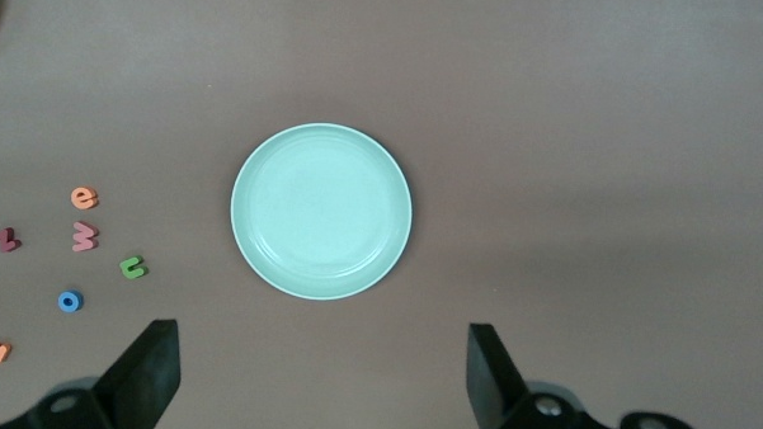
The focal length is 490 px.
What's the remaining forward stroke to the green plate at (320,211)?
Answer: 391 millimetres
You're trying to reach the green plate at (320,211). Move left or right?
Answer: left
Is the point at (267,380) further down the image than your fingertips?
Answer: yes
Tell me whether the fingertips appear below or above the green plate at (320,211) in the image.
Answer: below
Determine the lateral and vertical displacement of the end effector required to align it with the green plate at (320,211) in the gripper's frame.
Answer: left 30 millimetres / down 49 millimetres
